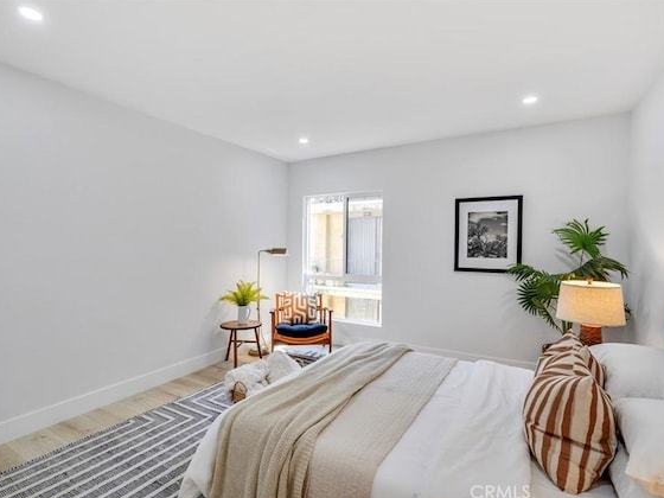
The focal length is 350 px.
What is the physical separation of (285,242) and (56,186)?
2987mm

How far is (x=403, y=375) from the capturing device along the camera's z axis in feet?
7.55

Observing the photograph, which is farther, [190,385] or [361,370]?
[190,385]

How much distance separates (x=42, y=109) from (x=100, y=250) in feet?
3.71

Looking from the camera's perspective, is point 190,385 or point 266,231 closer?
point 190,385

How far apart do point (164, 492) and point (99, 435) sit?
0.92 metres

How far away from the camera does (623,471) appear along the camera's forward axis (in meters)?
1.23

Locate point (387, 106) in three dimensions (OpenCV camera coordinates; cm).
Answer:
(48, -126, 315)

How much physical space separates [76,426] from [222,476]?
5.83 ft

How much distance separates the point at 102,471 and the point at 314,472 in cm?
155

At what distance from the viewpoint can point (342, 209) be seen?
4.99m

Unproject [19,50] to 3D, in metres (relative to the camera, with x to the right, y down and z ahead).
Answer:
(-2.01, -1.28, 2.18)

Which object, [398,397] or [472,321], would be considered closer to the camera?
[398,397]

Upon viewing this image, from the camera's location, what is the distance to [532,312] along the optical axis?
3571mm

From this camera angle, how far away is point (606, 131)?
345 cm

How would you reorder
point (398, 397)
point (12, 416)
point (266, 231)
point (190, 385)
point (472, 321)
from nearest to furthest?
1. point (398, 397)
2. point (12, 416)
3. point (190, 385)
4. point (472, 321)
5. point (266, 231)

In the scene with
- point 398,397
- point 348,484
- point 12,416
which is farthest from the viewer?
point 12,416

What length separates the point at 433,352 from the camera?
420 centimetres

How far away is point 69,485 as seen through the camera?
6.44 ft

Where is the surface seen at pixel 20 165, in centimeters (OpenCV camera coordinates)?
(-222, -60, 242)

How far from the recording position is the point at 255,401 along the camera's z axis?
180cm

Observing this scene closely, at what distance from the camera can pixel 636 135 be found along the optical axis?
10.4 ft

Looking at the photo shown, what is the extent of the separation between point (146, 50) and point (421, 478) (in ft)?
8.96
